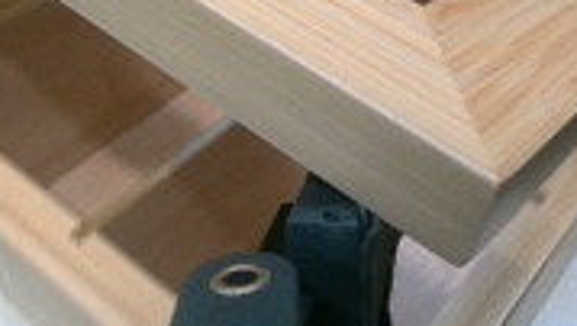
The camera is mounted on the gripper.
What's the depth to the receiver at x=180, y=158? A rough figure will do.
receiver not found
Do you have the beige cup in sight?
no
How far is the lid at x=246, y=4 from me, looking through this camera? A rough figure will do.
approximately 9 cm
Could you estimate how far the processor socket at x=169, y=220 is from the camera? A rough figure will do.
no processor socket visible
